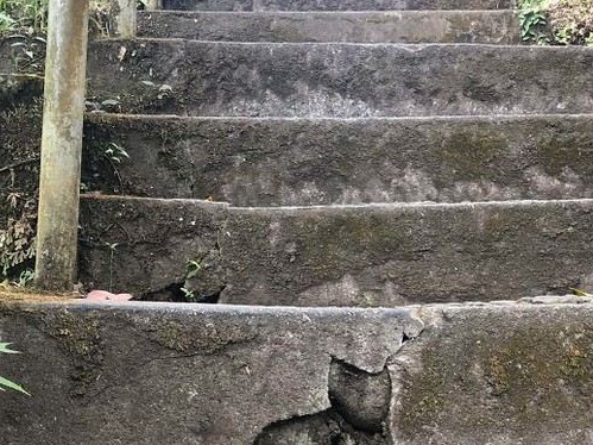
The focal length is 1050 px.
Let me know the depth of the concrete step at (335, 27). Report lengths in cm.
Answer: roughly 496.1 centimeters
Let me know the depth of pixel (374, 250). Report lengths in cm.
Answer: roughly 307.3 centimeters
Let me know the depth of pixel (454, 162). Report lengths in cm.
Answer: roughly 354.8 centimeters
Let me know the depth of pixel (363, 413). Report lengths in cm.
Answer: roughly 247.0 centimeters
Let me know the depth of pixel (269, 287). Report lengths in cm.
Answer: roughly 308.5 centimeters
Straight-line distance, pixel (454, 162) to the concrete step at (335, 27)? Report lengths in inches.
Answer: roughly 66.8 inches
